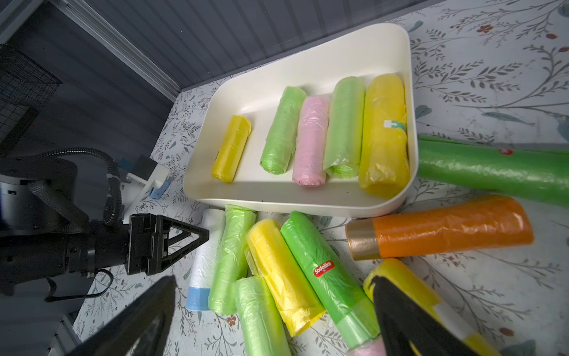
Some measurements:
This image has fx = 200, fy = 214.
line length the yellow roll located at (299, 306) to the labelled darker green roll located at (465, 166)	224 mm
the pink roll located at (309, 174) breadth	45 mm
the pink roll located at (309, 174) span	138 mm
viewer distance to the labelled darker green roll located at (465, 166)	205 mm
